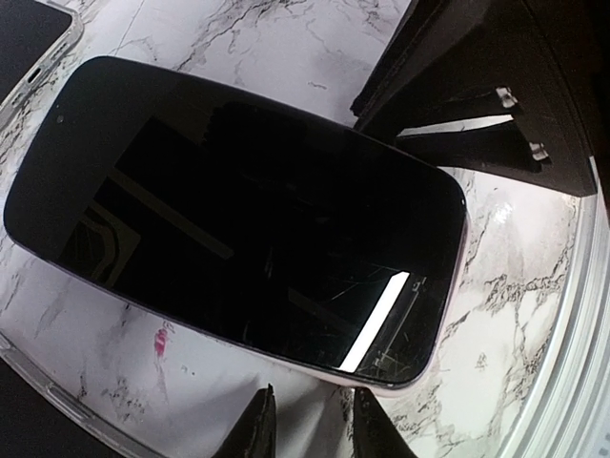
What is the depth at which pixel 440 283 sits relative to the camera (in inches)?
3.71

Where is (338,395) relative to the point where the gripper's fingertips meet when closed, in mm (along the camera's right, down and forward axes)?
(8, 1, 7)

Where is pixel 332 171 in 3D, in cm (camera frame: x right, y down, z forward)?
(0.6, -1.9, 9.2)

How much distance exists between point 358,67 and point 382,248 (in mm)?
86

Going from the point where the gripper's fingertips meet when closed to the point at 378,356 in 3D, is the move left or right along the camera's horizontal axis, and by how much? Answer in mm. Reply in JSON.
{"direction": "right", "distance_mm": 18}

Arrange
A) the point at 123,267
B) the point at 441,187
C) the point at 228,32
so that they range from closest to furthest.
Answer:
the point at 123,267
the point at 441,187
the point at 228,32

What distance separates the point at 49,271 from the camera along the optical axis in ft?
0.299

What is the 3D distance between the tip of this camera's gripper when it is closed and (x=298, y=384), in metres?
0.009

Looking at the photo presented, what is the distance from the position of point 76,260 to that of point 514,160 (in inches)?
5.09

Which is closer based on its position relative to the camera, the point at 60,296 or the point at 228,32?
the point at 60,296

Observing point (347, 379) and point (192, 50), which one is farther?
point (192, 50)

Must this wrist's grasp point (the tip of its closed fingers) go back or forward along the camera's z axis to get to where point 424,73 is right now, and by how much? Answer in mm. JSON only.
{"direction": "back", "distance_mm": 31}

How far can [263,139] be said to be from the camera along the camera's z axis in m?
0.090

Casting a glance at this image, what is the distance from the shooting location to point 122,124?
8.3 cm

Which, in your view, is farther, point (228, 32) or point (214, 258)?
point (228, 32)

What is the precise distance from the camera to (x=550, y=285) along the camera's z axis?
0.404 feet

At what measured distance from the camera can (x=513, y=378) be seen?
0.366 ft

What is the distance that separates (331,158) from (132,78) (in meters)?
0.071

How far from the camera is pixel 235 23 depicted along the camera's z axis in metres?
0.123

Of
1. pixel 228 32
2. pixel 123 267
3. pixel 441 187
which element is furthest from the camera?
pixel 228 32

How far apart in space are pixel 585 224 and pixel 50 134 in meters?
0.248

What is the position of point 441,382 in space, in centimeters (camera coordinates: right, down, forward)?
(4.9, 5.5, 10.6)

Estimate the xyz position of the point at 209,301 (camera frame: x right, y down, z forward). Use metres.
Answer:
(-0.027, 0.017, 0.081)

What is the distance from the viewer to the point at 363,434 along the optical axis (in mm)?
72

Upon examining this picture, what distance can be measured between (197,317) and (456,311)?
92 millimetres

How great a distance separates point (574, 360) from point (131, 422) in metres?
0.201

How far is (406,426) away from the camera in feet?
0.332
